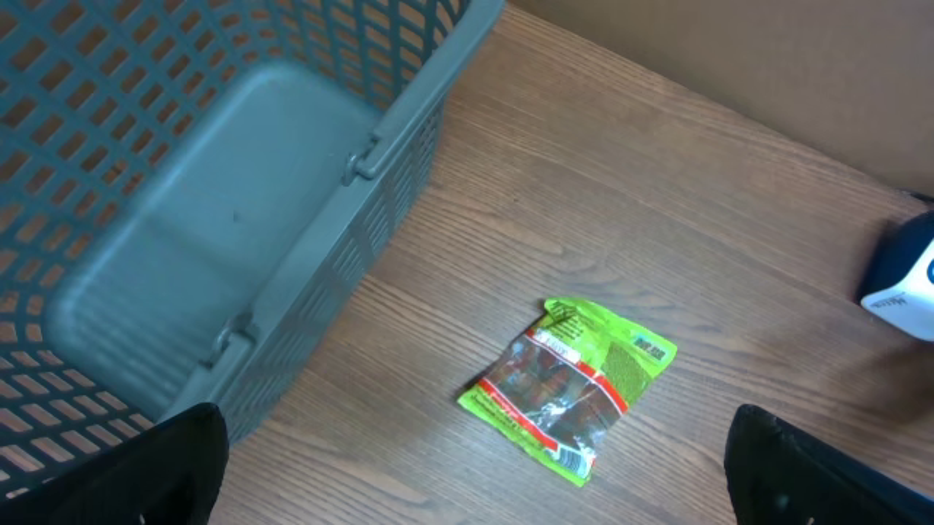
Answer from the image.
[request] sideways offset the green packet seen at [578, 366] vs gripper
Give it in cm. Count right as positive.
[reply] 10.1
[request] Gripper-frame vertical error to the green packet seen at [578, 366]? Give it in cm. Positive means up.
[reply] -20.9
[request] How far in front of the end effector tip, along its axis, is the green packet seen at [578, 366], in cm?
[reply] 28.6
